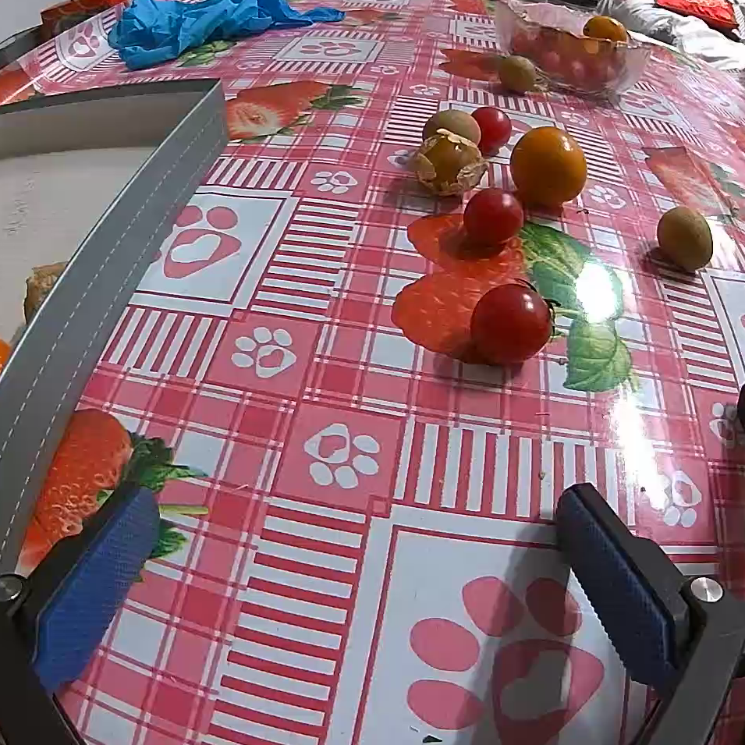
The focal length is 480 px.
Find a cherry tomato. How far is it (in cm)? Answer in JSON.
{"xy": [510, 324], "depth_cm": 12.8}
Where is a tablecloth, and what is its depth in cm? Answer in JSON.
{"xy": [290, 440], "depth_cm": 12.5}
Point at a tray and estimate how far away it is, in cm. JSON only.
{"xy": [103, 276], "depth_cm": 13.5}
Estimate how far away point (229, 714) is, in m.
0.08
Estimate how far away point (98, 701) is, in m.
0.08
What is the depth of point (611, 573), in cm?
7.7
